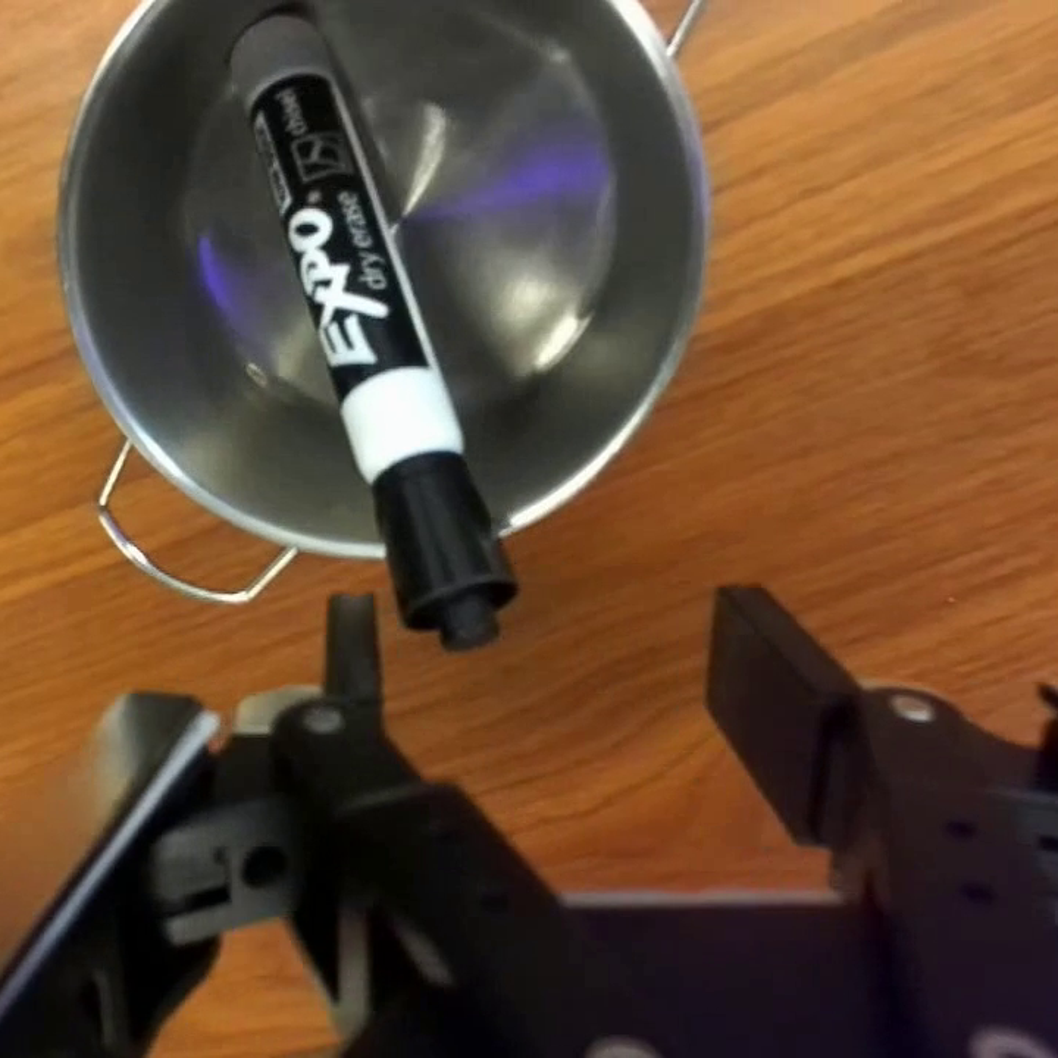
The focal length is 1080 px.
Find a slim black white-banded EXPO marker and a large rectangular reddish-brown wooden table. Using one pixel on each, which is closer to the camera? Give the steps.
Slim black white-banded EXPO marker: pixel (356, 285), depth ≈ 17.9 cm
Large rectangular reddish-brown wooden table: pixel (977, 366), depth ≈ 22.8 cm
Comparison: 17.9 < 22.8
Closer to the camera: slim black white-banded EXPO marker
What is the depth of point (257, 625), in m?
0.268
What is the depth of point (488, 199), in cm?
22.2
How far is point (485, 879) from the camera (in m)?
0.087
